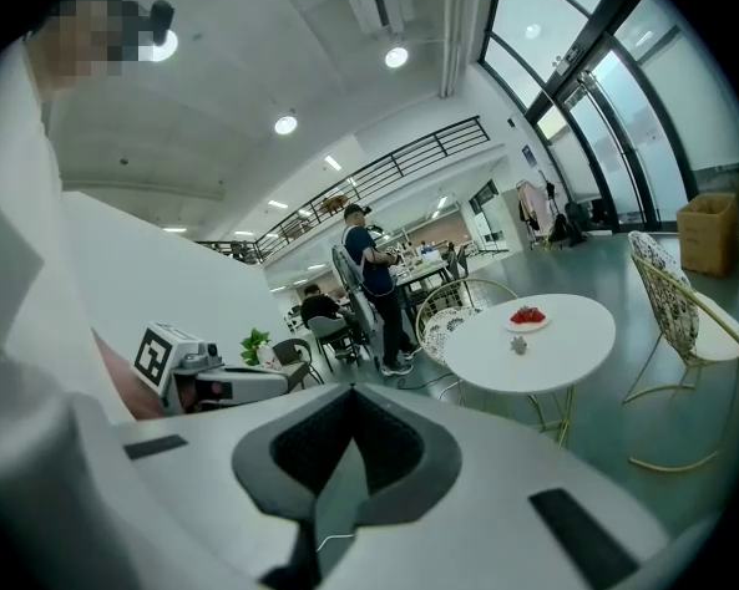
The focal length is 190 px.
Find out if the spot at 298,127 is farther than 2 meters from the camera Yes
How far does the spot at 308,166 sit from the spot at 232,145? Approx. 2.1 meters
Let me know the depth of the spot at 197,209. Approx. 4.2 meters
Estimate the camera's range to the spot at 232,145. Approx. 3.2 meters
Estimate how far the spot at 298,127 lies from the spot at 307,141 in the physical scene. Approx. 0.4 meters
